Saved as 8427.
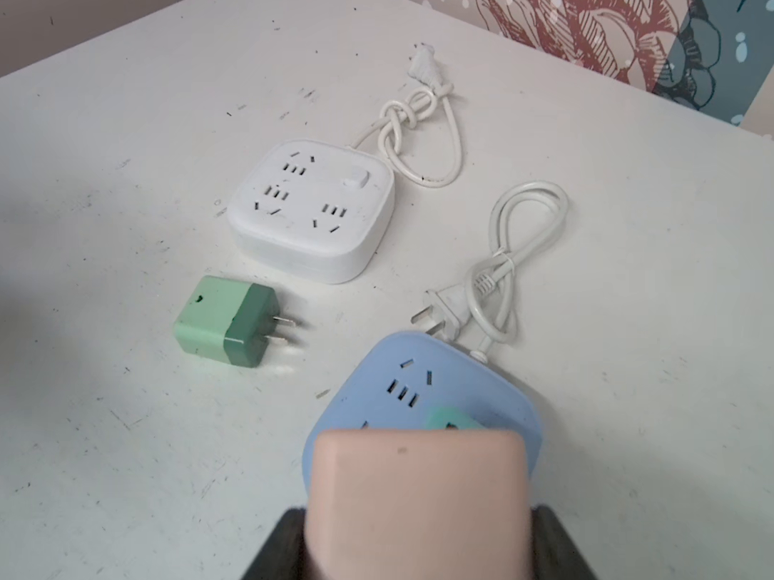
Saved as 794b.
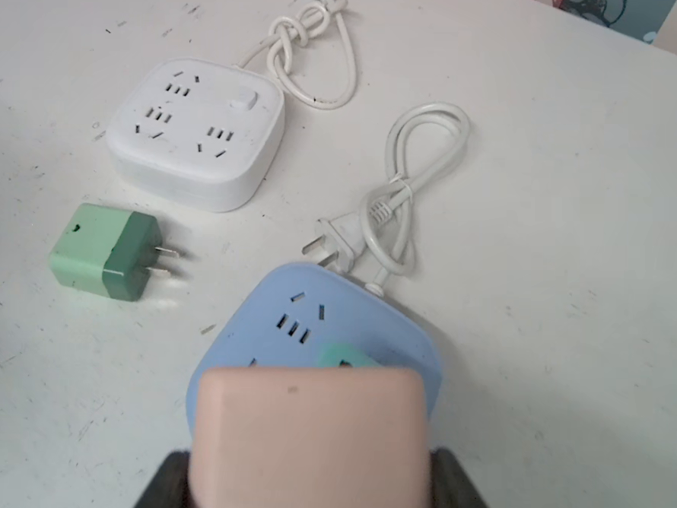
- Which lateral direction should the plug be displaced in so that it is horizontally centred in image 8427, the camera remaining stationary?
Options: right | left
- right
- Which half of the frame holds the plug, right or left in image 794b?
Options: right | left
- left
